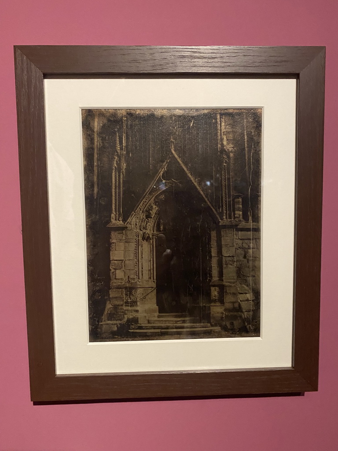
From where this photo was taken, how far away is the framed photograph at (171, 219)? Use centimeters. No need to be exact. It's 35 centimeters away.
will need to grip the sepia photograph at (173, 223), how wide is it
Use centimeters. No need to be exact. Around 17 centimeters across.
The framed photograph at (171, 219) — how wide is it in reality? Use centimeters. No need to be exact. 29 centimeters wide.
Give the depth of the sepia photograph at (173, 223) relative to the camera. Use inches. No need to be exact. Maybe 14 inches.
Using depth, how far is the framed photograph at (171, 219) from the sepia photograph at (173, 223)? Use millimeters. It's about 5 millimeters.
